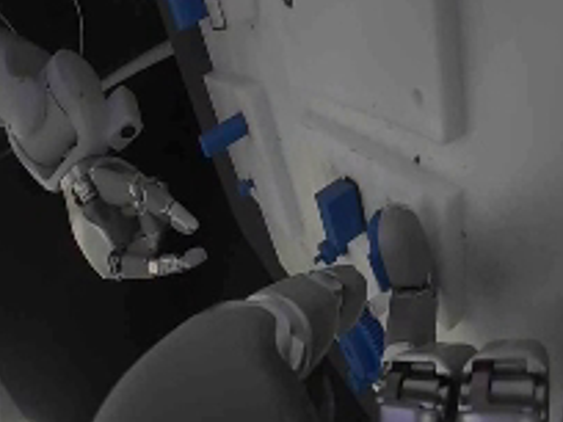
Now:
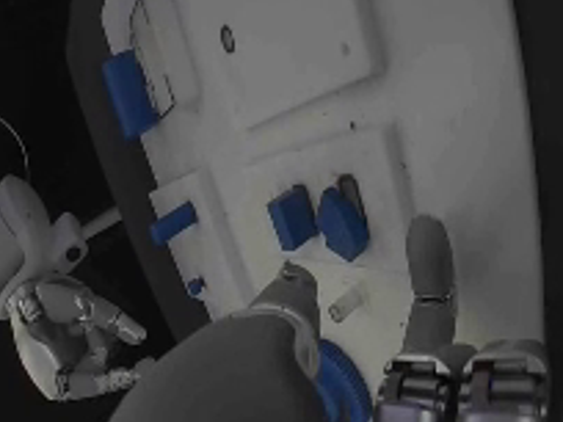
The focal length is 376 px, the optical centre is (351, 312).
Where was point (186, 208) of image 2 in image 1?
[240, 120]
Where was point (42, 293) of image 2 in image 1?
[96, 176]
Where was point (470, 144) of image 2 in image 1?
[539, 270]
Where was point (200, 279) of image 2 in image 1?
[253, 183]
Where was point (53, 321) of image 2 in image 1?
[107, 202]
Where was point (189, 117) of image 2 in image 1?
[245, 30]
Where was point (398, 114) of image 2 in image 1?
[466, 181]
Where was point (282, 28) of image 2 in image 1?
[348, 23]
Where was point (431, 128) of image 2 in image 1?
[502, 225]
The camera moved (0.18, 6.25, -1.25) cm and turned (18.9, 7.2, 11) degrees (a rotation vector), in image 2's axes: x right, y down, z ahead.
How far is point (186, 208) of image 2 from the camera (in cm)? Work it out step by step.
In image 1: (240, 120)
Lens distortion: too large to triangulate
Depth by eye ≈ 28.4 cm
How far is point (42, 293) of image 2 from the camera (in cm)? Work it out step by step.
In image 1: (96, 176)
Lens distortion: too large to triangulate
Depth by eye ≈ 30.6 cm
